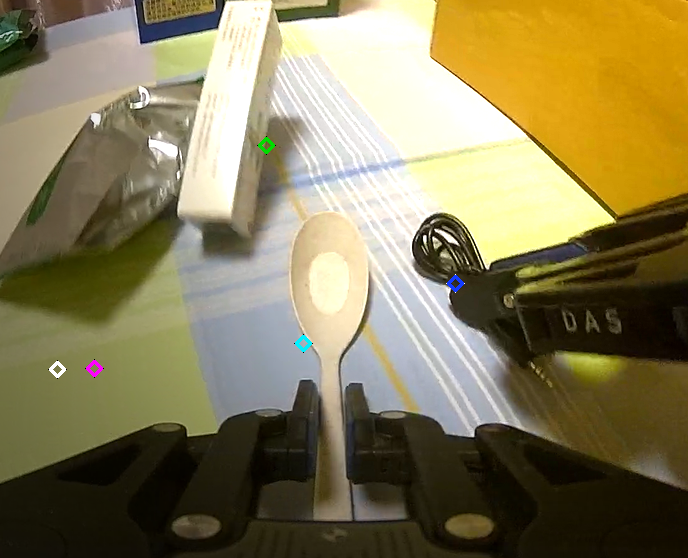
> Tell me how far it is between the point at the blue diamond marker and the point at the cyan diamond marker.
approx. 2.7 inches
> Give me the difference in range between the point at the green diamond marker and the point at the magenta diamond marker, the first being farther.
approx. 4.3 inches
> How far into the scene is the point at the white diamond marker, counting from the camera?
approx. 6.8 inches
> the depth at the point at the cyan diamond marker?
approx. 7.6 inches
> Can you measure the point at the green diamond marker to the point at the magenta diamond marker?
approx. 6.9 inches
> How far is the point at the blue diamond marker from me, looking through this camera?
approx. 7.7 inches
